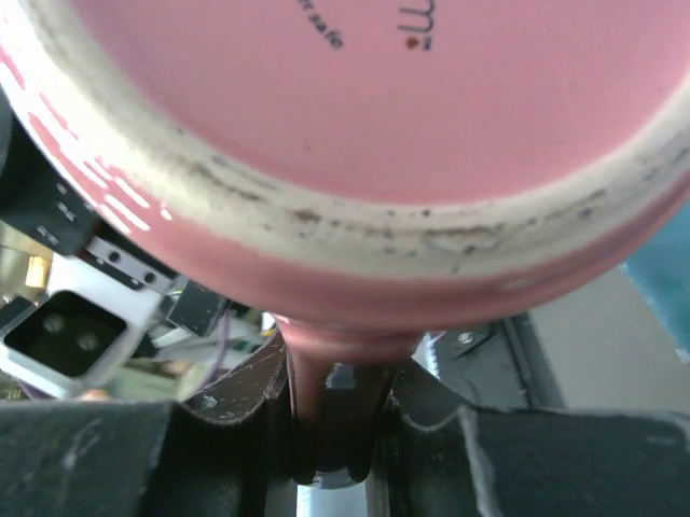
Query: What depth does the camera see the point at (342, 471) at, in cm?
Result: approximately 9.8 cm
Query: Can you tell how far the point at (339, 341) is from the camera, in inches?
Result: approximately 2.8 in
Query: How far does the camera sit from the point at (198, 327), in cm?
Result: approximately 21.5 cm
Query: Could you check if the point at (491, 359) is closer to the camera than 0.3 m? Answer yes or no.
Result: no
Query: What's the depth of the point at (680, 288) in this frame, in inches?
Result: approximately 6.5 in
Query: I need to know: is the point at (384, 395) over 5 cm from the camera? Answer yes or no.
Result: yes
